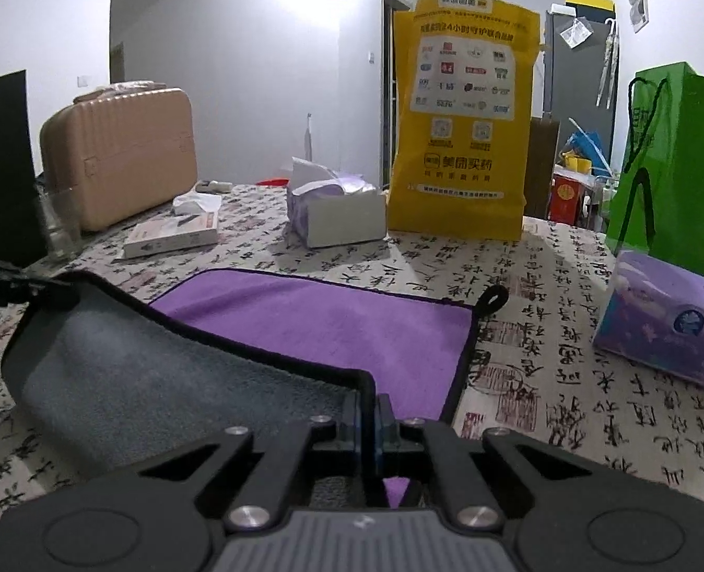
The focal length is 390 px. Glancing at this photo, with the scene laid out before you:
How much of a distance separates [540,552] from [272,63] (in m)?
3.285

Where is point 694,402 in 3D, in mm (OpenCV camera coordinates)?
(250, 80, 190)

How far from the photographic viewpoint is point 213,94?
9.890 feet

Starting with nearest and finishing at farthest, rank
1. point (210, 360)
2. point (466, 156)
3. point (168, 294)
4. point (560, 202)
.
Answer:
point (210, 360) → point (168, 294) → point (466, 156) → point (560, 202)

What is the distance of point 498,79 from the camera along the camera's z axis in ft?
1.200

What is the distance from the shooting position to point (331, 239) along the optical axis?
0.449 meters

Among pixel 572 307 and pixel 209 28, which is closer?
pixel 572 307

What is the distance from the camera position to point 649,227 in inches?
13.25

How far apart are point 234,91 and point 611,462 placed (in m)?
3.472

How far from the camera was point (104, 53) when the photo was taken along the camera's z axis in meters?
2.033

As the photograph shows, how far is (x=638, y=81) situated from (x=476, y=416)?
479 mm

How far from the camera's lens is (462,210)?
46.1 cm

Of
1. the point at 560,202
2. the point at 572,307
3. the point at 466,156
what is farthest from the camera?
the point at 560,202

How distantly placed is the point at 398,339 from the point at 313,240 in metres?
0.205

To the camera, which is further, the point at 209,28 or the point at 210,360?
the point at 209,28

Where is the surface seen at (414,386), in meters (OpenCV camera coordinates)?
(0.038, 0.061, 0.230)

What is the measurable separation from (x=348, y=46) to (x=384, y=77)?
743mm

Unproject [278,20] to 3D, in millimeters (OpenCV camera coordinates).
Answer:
(-595, -2111, 2516)

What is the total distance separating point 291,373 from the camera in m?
0.184

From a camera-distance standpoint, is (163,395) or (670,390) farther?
(670,390)

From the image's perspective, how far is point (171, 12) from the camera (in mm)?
2810

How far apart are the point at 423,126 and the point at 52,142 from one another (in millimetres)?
583

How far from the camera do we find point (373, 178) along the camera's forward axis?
350.4 centimetres
